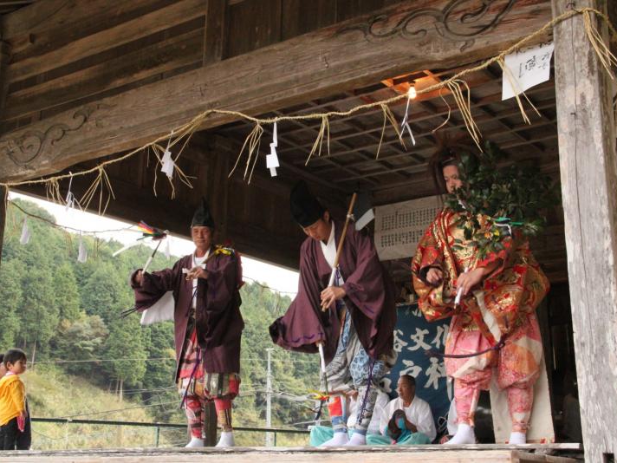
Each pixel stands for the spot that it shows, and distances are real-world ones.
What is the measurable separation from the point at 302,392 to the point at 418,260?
20364mm

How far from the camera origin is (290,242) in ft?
29.3

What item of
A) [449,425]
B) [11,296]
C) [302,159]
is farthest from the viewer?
[11,296]

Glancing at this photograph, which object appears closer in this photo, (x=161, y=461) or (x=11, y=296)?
(x=161, y=461)

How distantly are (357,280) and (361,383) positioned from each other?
0.66 m

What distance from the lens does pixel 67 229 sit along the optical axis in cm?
682

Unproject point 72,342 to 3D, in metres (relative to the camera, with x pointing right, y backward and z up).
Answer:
(-6.73, -22.43, -3.18)

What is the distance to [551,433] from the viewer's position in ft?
15.1

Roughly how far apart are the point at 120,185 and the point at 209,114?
8.15 feet

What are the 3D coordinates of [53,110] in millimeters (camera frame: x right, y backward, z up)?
(-2091, -6446, 991)

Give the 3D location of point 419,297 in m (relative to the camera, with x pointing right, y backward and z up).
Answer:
(0.70, -4.95, -0.42)

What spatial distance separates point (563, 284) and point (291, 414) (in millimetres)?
17069

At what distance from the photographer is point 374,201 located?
9200 mm

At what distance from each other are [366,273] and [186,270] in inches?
67.0

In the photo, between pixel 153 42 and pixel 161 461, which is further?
pixel 153 42

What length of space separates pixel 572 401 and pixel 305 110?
3.83 meters

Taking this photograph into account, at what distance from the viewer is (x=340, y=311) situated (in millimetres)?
5329

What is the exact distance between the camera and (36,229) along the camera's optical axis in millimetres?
22520

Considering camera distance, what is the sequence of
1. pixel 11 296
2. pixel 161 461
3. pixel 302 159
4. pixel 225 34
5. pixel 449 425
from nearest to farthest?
pixel 161 461
pixel 225 34
pixel 449 425
pixel 302 159
pixel 11 296

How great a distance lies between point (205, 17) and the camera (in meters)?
5.62

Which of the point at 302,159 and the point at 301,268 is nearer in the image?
the point at 301,268

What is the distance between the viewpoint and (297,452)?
3.88 metres

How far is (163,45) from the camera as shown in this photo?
581 centimetres
